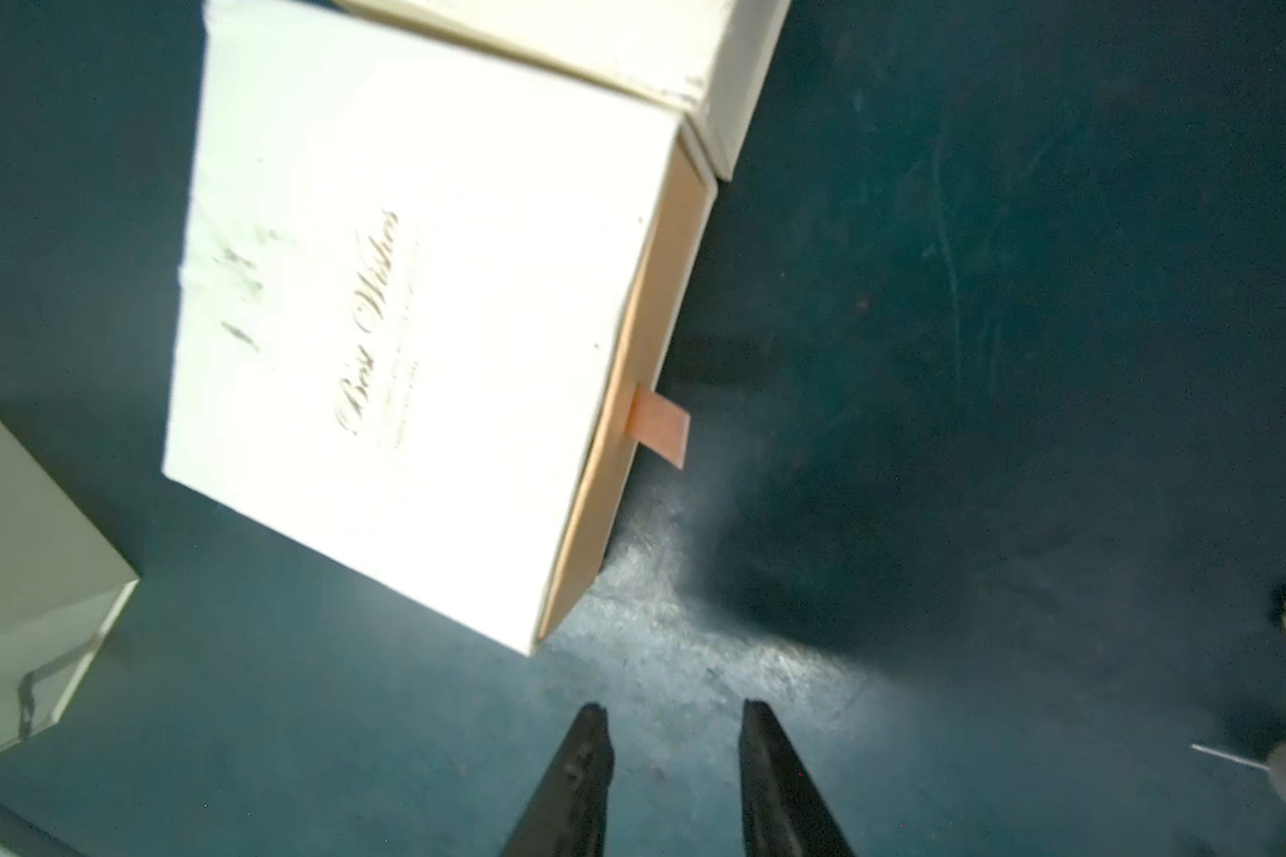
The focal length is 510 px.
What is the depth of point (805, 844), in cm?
6.2
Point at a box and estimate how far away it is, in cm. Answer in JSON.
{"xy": [449, 210], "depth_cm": 8.9}
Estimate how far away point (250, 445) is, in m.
0.105
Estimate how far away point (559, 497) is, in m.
0.092
